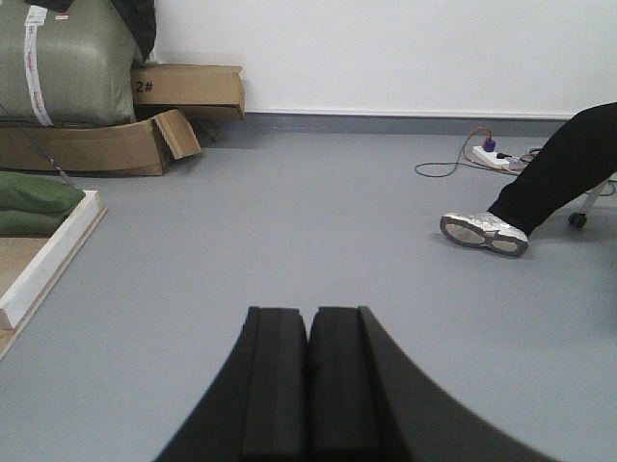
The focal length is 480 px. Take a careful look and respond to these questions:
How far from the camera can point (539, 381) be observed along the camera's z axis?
3.979 feet

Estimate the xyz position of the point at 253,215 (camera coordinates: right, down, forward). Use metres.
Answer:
(-0.215, -0.001, 1.874)

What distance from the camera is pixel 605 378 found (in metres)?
1.226

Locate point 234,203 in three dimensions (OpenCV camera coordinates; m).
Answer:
(-0.298, -0.048, 1.945)

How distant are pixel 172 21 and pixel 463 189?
158.4 cm

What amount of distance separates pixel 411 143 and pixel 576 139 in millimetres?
1001

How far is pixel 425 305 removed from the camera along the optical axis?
1.445 meters

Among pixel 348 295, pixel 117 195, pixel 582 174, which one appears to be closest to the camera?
pixel 348 295

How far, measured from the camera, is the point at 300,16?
2.292 meters

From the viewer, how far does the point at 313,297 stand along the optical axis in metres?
1.465

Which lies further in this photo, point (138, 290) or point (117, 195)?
point (117, 195)

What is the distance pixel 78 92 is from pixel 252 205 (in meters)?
0.814

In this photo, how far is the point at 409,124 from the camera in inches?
101.68

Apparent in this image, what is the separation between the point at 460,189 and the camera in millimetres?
2087

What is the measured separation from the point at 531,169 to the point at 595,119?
24.1 cm

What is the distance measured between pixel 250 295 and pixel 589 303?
1.035 metres

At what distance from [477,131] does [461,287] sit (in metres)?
1.332

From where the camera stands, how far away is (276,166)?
7.408 feet

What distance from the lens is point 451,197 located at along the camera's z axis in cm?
201.8

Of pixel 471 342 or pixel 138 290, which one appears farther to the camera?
pixel 138 290

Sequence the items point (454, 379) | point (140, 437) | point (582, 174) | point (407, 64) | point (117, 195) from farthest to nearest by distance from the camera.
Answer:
point (407, 64) > point (117, 195) > point (582, 174) > point (454, 379) > point (140, 437)

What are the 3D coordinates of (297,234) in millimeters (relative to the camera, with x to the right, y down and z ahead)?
(-38, 71, 1761)

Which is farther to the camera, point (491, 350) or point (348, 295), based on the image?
point (348, 295)
